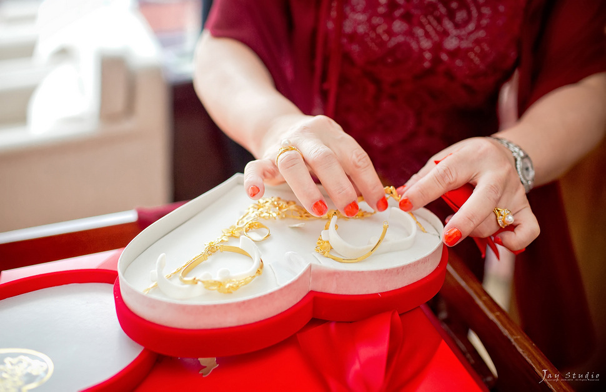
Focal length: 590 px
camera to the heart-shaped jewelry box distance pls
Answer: About 422 mm.
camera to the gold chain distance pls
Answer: About 464 mm.
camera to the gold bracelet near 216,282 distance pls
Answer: About 393 mm.
